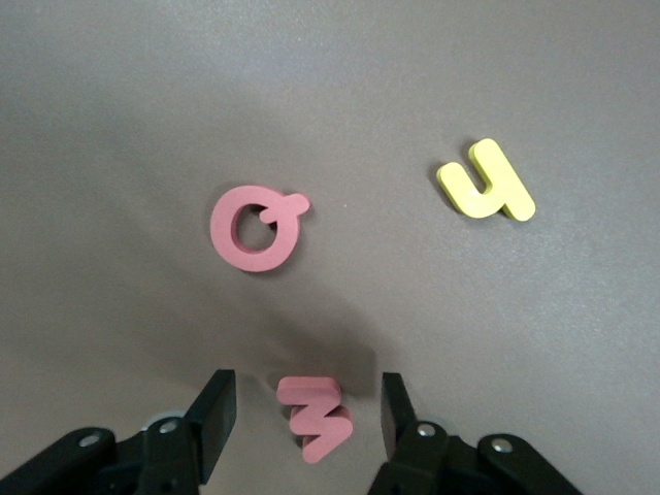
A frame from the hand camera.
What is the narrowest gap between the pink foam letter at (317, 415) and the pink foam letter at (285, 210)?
~4.5 cm.
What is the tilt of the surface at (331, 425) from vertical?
~88°.
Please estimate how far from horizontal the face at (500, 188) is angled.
~1°.
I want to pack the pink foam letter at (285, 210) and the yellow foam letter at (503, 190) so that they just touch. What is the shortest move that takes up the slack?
~4.7 cm.
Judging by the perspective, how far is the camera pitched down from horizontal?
~82°.
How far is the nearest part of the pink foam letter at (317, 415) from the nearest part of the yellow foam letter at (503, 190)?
~8.2 cm.
